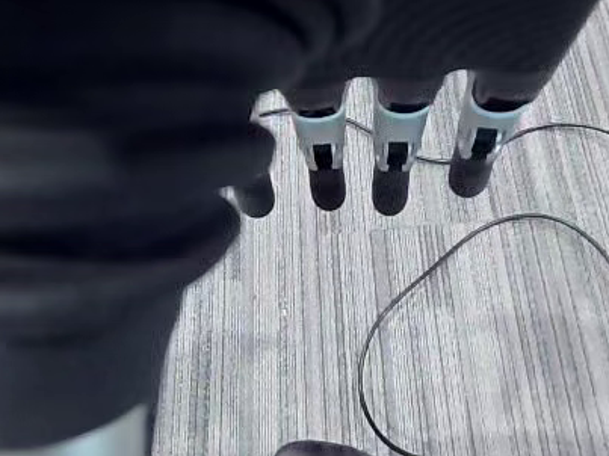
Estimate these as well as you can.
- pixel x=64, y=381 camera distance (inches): 2.8
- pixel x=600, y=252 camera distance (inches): 25.1
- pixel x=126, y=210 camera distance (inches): 2.5
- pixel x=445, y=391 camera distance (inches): 23.2
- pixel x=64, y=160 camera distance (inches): 2.2
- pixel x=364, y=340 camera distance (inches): 24.4
